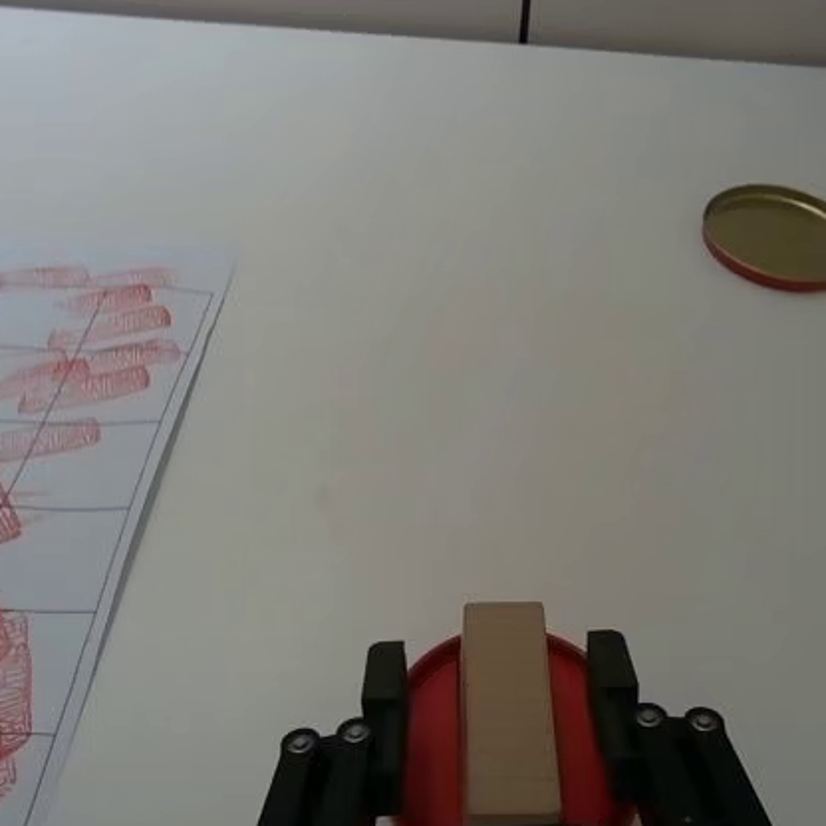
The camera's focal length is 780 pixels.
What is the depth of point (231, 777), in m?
0.21
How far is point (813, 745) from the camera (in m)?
0.22
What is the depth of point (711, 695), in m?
0.22
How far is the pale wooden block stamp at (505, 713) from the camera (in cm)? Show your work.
Physical size ≈ 1.6 cm
Endpoints: (463, 715), (553, 712)
Apparent size = sqrt((553 - 463)^2 + (715 - 712)^2) = 90 px
Depth = focal length * physical size / apparent size = 780 * 1.6 / 90 = 13.9 cm
